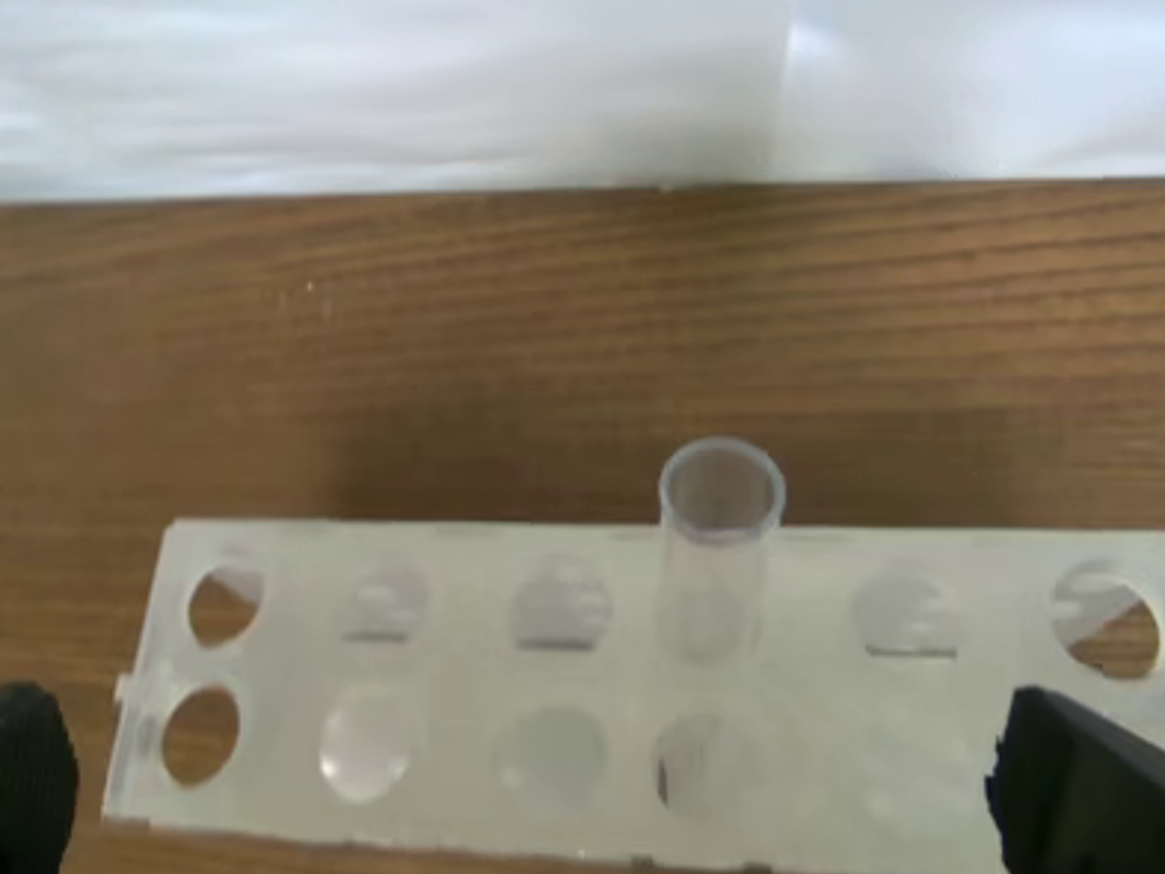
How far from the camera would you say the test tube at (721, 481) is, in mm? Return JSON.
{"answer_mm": 172}

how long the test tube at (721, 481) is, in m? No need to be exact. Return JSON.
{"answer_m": 0.04}

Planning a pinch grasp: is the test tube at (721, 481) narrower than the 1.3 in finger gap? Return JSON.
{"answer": true}

